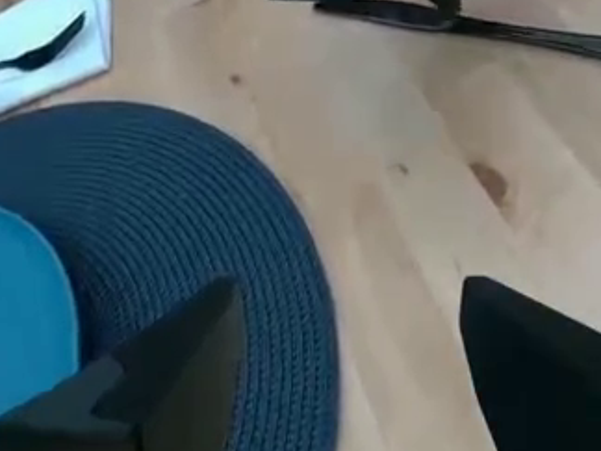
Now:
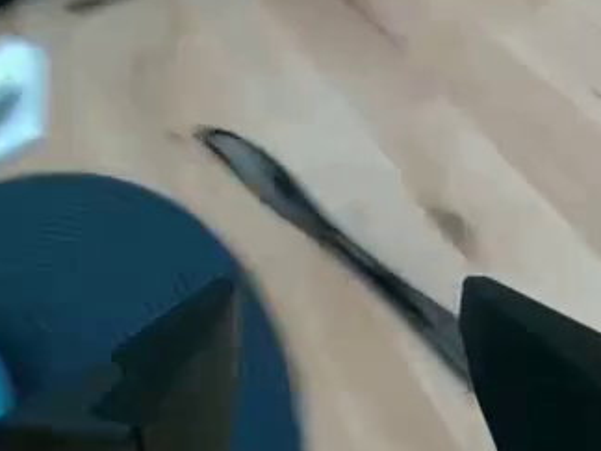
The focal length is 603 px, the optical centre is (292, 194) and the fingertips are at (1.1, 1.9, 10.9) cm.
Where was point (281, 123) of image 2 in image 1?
[335, 75]
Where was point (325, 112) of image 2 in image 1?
[380, 69]
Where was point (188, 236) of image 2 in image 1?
[245, 174]
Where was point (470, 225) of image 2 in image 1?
[508, 184]
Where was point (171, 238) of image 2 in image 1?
[230, 174]
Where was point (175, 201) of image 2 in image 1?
[234, 138]
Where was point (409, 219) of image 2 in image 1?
[450, 172]
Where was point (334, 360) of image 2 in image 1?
[377, 301]
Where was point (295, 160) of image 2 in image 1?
[347, 113]
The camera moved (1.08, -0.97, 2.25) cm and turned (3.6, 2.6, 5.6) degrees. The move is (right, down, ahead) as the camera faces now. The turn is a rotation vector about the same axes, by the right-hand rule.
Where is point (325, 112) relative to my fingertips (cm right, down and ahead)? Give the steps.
Same point in image 1: (380, 69)
Lens distortion: small
Corrected for the turn = (380, 69) rotated by (-3.6, -2.6, -5.6) degrees = (341, 102)
Disparity in x = 341 - 325 = 16 px
Pixels from centre = 341 - 292 = 49 px
Depth = (focal length * move right - pixels from centre * move ahead) / disparity = (603 * 1.08 - 49 * 2.25) / 16 = (651.24 - 110.25) / 16 = 540.99 / 16 = 33.8 cm
Right of the camera = (x - centre x) * depth / focal length = (325 - 292) * 33.8 / 603 = 1.8 cm
Down from the camera = (y - centre y) * depth / focal length = (112 - 194) * 33.8 / 603 = -4.6 cm
Offset = (right, down, depth) - fingertips = (1.8, -4.6, 33.8) - (1.1, 1.9, 10.9) = (0.7, -6.5, 22.9) cm
Between the fingers? no
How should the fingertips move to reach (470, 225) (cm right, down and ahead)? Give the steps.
Same point in image 1: (508, 184)
Lens distortion: small
Corrected for the turn = (508, 184) rotated by (-3.6, -2.6, -5.6) degrees = (477, 202)
Disparity in y = 202 - 225 = -23 px
Pixels from centre = 202 - 194 = 8 px
Depth = (focal length * move down - pixels from centre * move ahead) / disparity = (603 * (-0.97) - 8 * 2.25) / (-23) = (-584.91 - 18) / (-23) = -602.91 / (-23) = 26.2 cm
Right of the camera = (x - centre x) * depth / focal length = (470 - 292) * 26.2 / 603 = 7.7 cm
Down from the camera = (y - centre y) * depth / focal length = (225 - 194) * 26.2 / 603 = 1.3 cm
Offset = (right, down, depth) - fingertips = (7.7, 1.3, 26.2) - (1.1, 1.9, 10.9) = (6.6, -0.6, 15.3) cm
Between the fingers? no
